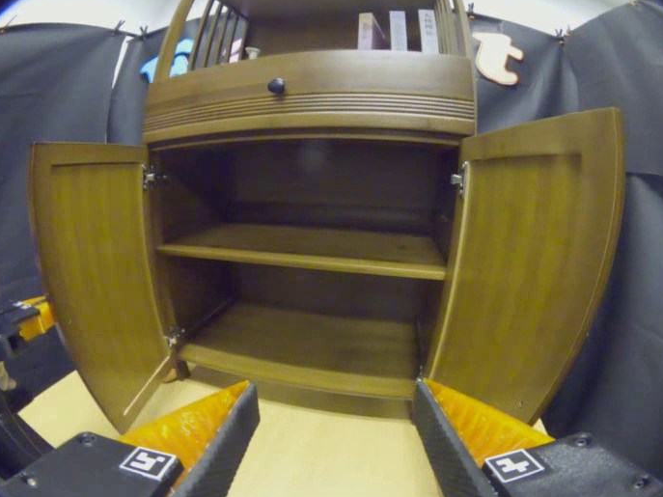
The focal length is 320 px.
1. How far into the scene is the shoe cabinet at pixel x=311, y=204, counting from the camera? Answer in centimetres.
I'd say 78.7 cm.
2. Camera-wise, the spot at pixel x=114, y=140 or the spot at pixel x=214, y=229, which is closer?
the spot at pixel x=214, y=229
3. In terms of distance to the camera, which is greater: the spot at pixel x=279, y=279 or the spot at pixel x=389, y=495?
It would be the spot at pixel x=279, y=279.
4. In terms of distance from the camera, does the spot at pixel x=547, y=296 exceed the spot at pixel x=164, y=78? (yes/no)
no
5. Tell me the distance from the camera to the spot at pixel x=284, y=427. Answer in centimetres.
Around 51.9 cm.
